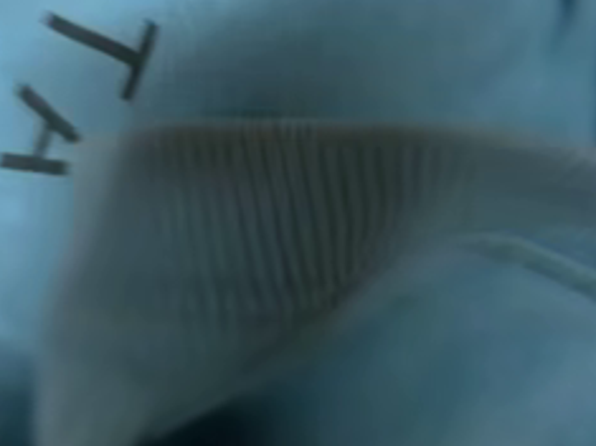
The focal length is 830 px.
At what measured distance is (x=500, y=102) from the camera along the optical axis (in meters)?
0.113

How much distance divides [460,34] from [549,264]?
3.2 centimetres

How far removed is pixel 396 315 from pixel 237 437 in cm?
2.4

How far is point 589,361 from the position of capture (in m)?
0.110

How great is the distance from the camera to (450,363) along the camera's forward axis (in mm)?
106

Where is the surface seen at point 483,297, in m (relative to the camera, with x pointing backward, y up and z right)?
(-0.105, -0.009, 0.022)

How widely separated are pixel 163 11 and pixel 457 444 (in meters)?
0.071

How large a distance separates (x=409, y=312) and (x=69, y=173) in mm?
49

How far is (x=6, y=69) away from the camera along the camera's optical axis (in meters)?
0.114

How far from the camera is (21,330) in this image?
0.110 meters

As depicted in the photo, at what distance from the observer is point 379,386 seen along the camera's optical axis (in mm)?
104

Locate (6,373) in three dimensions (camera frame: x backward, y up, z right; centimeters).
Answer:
(-10.8, -2.1, -4.0)

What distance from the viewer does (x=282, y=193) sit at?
9.4 centimetres

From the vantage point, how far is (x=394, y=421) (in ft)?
0.343

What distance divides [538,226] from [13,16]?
0.076 meters

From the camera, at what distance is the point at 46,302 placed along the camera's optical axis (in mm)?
109

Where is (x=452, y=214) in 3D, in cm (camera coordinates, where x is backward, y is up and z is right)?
(-9.7, 0.1, 1.7)
